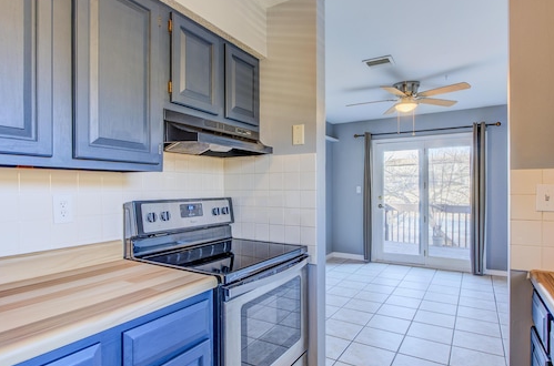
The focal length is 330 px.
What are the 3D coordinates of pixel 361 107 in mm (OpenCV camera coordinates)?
(1153, -1033, 4566)

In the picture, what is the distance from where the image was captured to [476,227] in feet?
14.8

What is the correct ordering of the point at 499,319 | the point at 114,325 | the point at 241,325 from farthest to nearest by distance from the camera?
1. the point at 499,319
2. the point at 241,325
3. the point at 114,325

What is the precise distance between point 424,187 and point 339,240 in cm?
162

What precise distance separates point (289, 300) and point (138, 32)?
148cm

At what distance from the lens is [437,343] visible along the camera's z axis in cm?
256

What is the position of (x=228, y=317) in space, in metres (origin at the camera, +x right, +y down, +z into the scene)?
(-0.20, 0.55, 1.30)

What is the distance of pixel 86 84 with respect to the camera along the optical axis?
1247 mm

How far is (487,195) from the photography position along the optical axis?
4565 millimetres

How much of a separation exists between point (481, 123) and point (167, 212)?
450 cm

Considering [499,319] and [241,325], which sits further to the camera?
[499,319]

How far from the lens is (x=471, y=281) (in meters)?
4.25

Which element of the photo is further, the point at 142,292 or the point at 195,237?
the point at 195,237

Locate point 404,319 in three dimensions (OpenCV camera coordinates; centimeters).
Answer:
(118, 128, 299)

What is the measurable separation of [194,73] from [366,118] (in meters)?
4.03

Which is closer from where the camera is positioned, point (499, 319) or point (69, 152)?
point (69, 152)

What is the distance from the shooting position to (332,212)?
572 centimetres

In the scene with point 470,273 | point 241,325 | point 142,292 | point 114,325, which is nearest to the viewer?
point 114,325

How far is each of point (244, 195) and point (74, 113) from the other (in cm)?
121

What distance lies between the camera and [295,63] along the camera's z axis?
207 cm

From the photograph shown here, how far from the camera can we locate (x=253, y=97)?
7.05 feet

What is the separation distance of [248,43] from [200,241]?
4.05ft

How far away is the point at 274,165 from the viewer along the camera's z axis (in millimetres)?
2116
